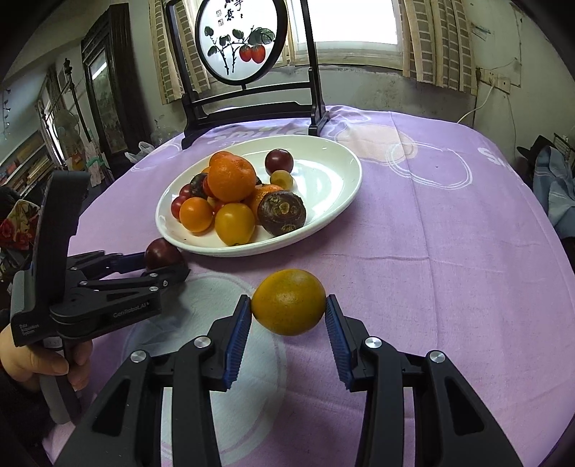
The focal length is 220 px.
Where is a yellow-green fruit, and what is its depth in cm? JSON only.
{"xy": [288, 304], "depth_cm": 10.7}
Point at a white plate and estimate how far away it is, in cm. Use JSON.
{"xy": [326, 172], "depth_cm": 27.4}
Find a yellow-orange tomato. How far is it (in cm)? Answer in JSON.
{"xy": [196, 214], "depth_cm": 21.1}
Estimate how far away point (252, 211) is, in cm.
19.6
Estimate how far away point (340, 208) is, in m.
0.180
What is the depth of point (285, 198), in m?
0.187
